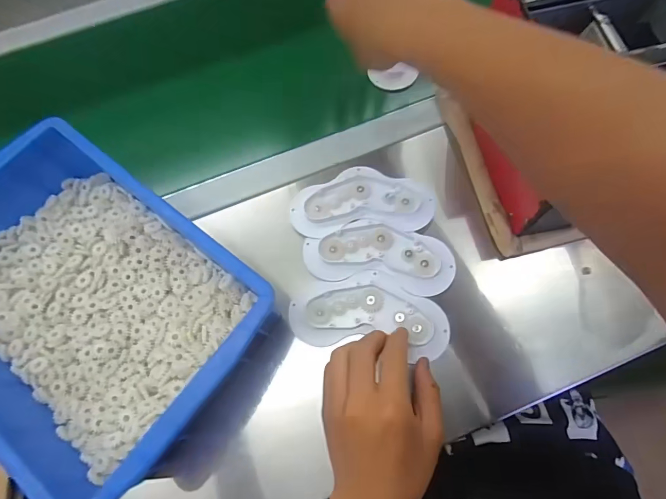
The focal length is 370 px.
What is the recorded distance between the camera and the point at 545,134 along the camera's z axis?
237mm

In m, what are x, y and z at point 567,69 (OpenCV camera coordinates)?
(0.142, -0.109, 0.220)

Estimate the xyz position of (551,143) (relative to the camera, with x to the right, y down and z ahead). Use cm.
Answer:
(14.1, -6.8, 23.4)

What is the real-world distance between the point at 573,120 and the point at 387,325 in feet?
0.716

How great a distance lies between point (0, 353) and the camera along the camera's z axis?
340 millimetres

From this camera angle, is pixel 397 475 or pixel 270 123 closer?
pixel 397 475

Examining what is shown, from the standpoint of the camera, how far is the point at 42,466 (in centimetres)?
27.4

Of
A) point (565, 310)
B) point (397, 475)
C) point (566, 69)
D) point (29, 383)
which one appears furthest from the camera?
point (565, 310)

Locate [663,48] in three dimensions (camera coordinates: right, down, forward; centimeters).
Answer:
(23.5, -14.3, 25.6)

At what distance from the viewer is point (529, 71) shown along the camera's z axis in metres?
0.240

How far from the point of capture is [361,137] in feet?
1.424

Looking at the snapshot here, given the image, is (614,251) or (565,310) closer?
(614,251)

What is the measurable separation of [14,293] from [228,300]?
0.718ft

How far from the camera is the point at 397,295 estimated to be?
1.176ft

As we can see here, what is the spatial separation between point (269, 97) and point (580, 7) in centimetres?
41.7

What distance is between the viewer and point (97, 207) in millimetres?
389

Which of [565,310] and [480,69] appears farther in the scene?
[565,310]

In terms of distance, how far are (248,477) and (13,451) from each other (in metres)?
1.176

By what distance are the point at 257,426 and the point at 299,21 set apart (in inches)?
49.02

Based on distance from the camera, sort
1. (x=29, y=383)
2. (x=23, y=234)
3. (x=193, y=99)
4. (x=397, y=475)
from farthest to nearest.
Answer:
(x=193, y=99) → (x=23, y=234) → (x=29, y=383) → (x=397, y=475)

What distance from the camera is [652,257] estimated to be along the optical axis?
0.582ft

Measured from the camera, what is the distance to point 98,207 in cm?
38.9

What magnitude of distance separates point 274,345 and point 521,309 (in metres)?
0.348
